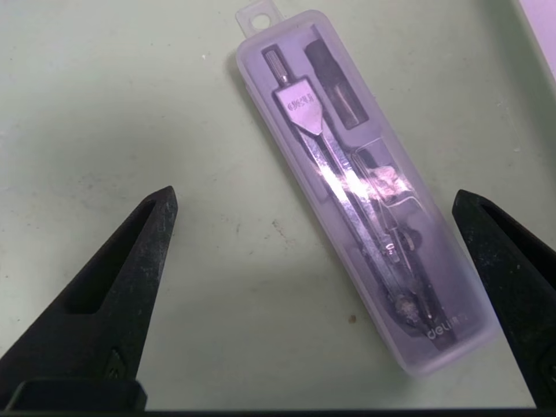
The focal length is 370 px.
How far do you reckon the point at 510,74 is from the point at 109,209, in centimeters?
16.0

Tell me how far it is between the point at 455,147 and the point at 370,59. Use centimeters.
4.7

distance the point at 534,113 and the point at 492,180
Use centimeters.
3.1

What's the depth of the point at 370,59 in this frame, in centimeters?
14.4

